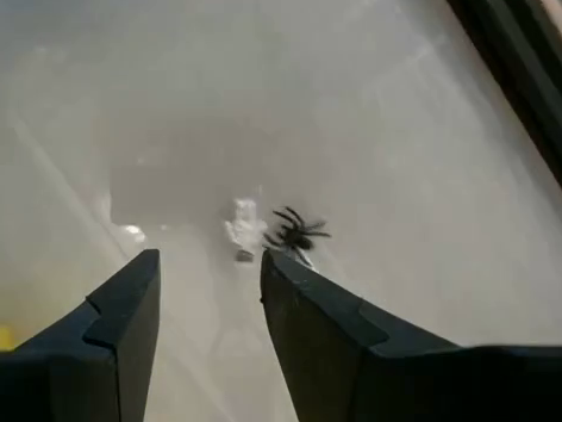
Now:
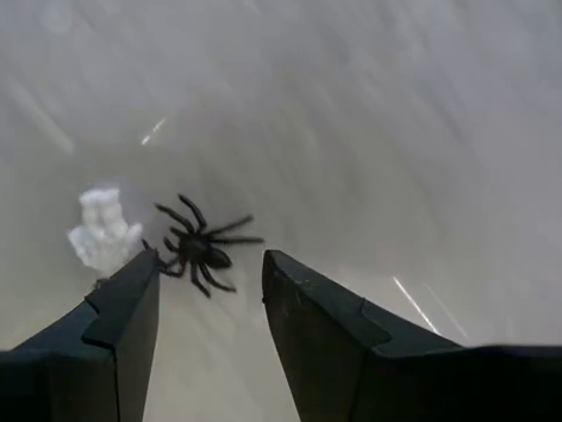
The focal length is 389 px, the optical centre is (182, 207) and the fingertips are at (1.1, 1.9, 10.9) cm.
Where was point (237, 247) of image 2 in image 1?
[316, 238]
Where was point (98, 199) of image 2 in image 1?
[247, 204]
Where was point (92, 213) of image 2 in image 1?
[241, 212]
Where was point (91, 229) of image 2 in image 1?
[240, 221]
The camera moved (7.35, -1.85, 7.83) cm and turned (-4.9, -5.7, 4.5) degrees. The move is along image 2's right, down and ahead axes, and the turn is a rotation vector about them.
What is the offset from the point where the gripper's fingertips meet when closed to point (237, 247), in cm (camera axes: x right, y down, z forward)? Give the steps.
Same point in image 1: (316, 238)
Lens distortion: small
With the camera's turn undone = (316, 238) rotated by (4.9, 5.7, -4.5) degrees = (361, 193)
Disparity in x = 361 - 237 = 124 px
Pixels from centre = 361 - 182 = 179 px
Depth = (focal length * move right - pixels from centre * move ahead) / disparity = (389 * 7.35 - 179 * 7.83) / 124 = (2859.15 - 1401.57) / 124 = 1457.58 / 124 = 11.8 cm
Right of the camera = (x - centre x) * depth / focal length = (237 - 182) * 11.8 / 389 = 1.7 cm
Down from the camera = (y - centre y) * depth / focal length = (247 - 207) * 11.8 / 389 = 1.2 cm
Offset = (right, down, depth) - fingertips = (1.7, 1.2, 11.8) - (1.1, 1.9, 10.9) = (0.6, -0.7, 0.9) cm
Between the fingers? maybe
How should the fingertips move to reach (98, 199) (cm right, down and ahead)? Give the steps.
Same point in image 1: (247, 204)
Lens distortion: small
With the camera's turn undone = (247, 204) rotated by (4.9, 5.7, -4.5) degrees = (286, 163)
Disparity in x = 286 - 98 = 188 px
Pixels from centre = 286 - 182 = 104 px
Depth = (focal length * move right - pixels from centre * move ahead) / disparity = (389 * 7.35 - 104 * 7.83) / 188 = (2859.15 - 814.32) / 188 = 2044.83 / 188 = 10.9 cm
Right of the camera = (x - centre x) * depth / focal length = (98 - 182) * 10.9 / 389 = -2.4 cm
Down from the camera = (y - centre y) * depth / focal length = (199 - 207) * 10.9 / 389 = -0.2 cm
Offset = (right, down, depth) - fingertips = (-2.4, -0.2, 10.9) - (1.1, 1.9, 10.9) = (-3.5, -2.1, 0.0) cm
Between the fingers? no
